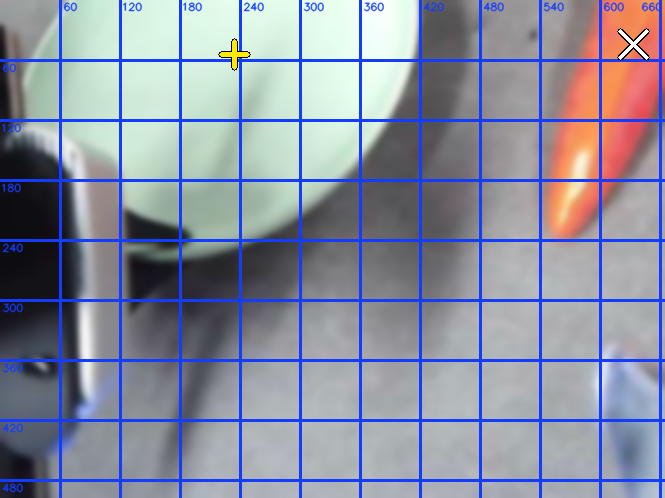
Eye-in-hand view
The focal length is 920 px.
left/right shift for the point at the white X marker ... 0.12 metres right
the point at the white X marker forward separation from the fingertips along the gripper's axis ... 0.21 metres
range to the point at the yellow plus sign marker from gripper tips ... 0.32 metres
